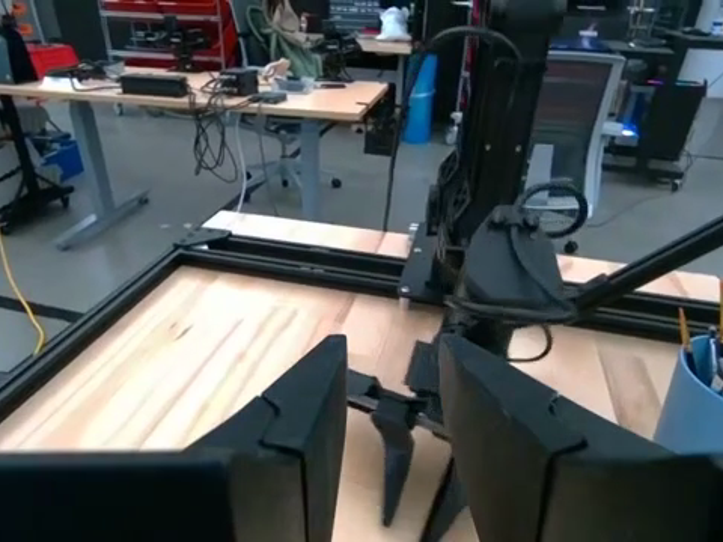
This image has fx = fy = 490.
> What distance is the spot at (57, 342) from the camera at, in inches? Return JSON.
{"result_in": 18.8}
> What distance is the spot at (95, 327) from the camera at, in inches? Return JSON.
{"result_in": 20.3}
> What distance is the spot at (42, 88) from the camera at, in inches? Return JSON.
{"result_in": 80.2}
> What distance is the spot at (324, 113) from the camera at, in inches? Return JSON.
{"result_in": 72.5}
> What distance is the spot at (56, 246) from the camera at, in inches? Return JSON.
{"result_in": 96.2}
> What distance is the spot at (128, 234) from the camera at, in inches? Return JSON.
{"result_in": 102.4}
